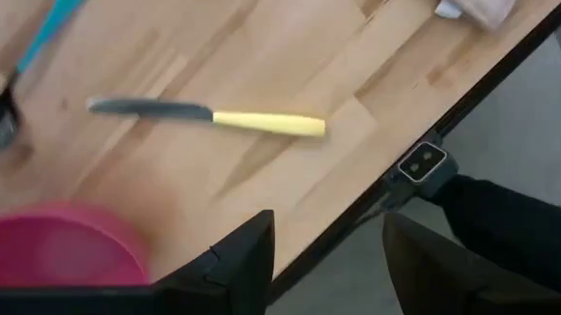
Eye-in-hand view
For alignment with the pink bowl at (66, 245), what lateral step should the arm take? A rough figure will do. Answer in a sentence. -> The side offset from the fingertips to the pink bowl at (66, 245) works out to 25cm to the left.
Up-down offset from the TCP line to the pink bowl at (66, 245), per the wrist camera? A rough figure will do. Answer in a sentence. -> Viewed through the wrist-mounted camera, the pink bowl at (66, 245) is displaced vertically from the gripper's boresight by 12cm down.
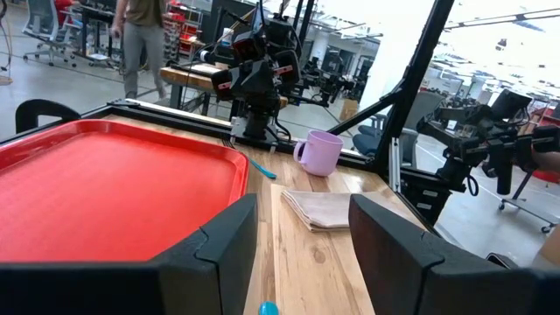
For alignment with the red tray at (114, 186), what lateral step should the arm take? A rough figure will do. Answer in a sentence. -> The side offset from the fingertips to the red tray at (114, 186) works out to 26cm to the left.
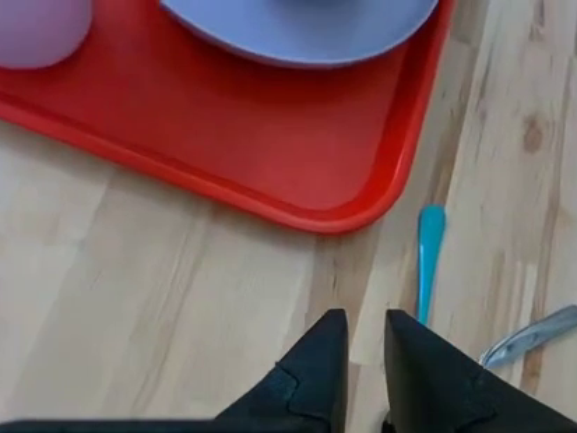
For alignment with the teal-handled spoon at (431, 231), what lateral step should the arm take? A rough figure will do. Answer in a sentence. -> The side offset from the fingertips to the teal-handled spoon at (431, 231) works out to 6cm to the right.
